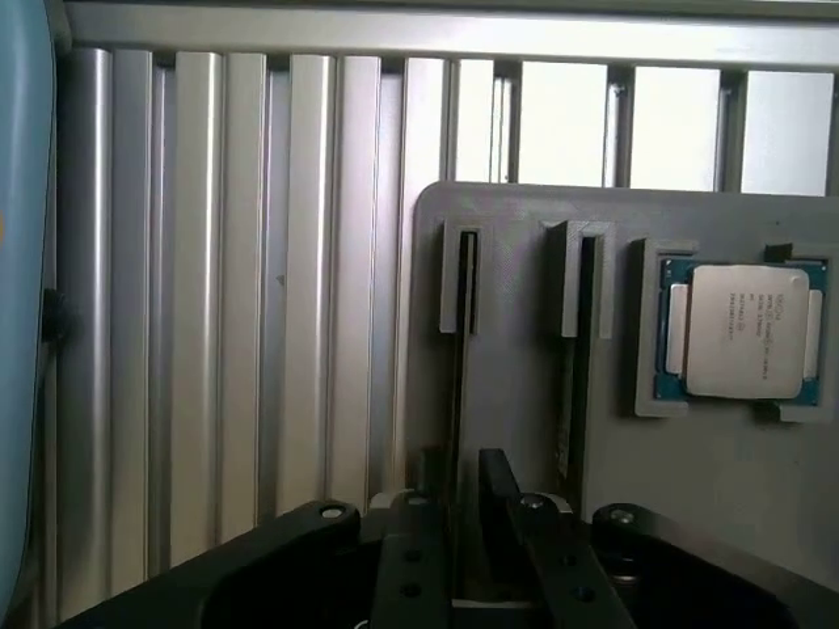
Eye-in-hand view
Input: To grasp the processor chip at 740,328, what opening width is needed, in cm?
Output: 3.8 cm
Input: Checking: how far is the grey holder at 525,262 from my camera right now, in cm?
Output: 17.9 cm
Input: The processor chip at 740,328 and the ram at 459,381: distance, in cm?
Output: 9.1 cm
